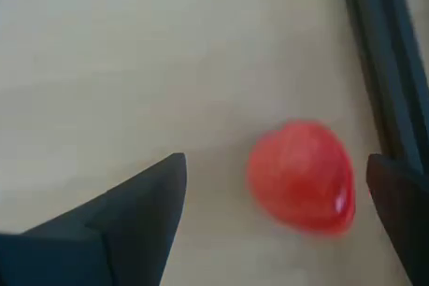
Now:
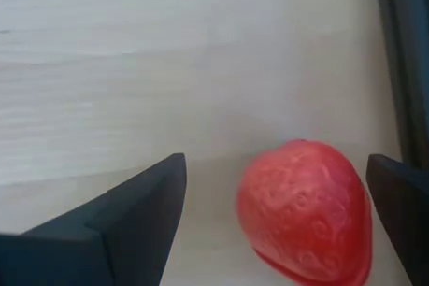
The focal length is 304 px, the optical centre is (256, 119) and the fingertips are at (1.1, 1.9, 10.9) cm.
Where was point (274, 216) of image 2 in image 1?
[278, 188]
